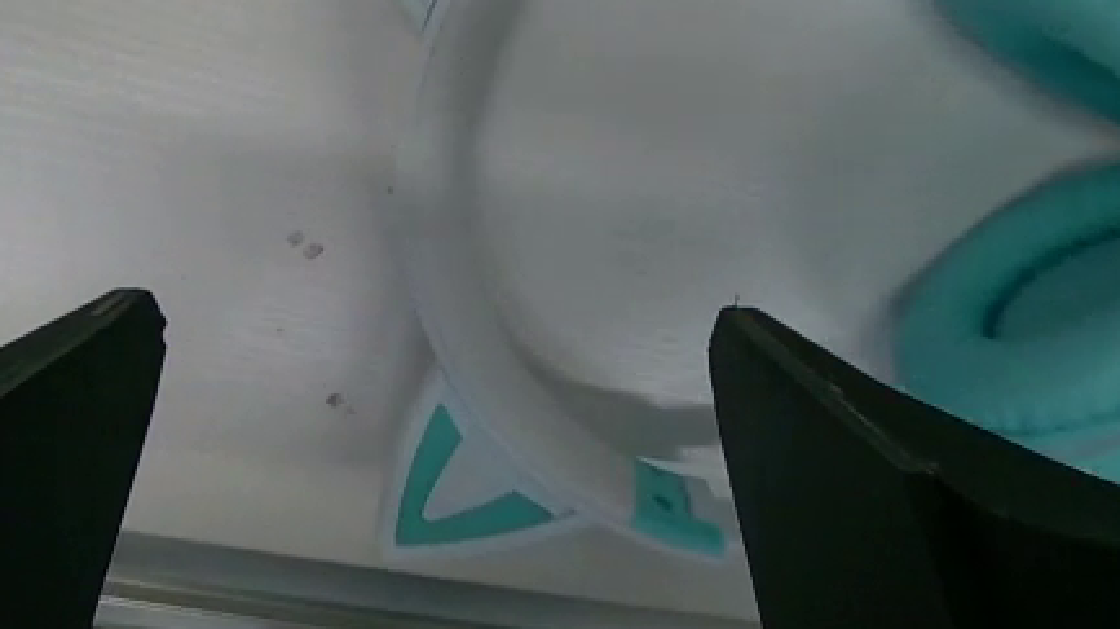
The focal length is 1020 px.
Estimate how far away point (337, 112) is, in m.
0.234
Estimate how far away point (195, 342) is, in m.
0.244
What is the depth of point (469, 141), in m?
0.238
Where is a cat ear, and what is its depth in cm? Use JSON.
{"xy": [456, 495], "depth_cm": 23.1}
